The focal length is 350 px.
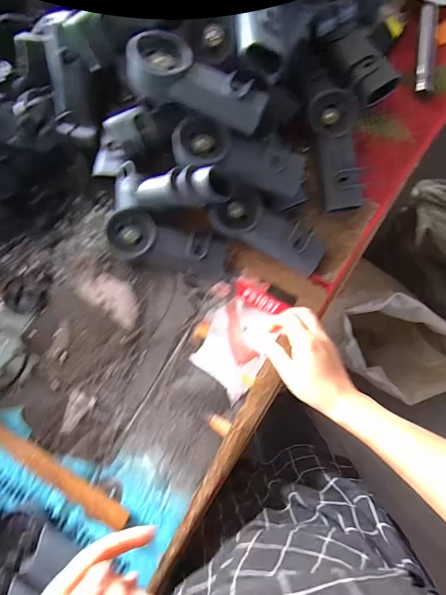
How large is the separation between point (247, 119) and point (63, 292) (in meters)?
0.346

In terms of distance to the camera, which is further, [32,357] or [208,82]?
[32,357]

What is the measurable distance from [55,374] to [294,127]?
49.5cm

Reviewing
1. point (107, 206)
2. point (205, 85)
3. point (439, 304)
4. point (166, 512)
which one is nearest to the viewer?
point (205, 85)

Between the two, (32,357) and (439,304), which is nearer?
(32,357)

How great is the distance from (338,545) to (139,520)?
246 mm

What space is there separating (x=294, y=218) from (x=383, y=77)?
220mm

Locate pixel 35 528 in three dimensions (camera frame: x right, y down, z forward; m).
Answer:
(-0.235, 0.290, 0.442)

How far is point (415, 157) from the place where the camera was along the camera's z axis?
52.8 centimetres

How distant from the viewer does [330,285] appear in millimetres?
499

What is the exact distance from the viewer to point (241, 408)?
471mm

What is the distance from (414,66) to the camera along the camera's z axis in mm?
532

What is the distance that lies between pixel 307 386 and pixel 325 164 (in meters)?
0.304

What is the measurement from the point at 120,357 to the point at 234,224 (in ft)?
0.803

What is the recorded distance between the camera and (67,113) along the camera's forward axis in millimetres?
492

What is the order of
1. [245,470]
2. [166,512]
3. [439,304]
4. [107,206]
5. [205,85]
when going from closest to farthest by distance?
[205,85]
[166,512]
[107,206]
[245,470]
[439,304]

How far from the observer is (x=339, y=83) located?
0.502m

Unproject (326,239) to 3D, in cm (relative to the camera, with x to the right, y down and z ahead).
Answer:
(14.6, -8.2, 49.6)

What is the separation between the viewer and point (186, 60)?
409mm

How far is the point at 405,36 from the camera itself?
21.17 inches

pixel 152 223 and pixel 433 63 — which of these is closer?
pixel 152 223

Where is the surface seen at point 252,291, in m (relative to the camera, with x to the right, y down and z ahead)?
(0.042, -0.009, 0.502)

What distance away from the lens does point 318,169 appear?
503 mm
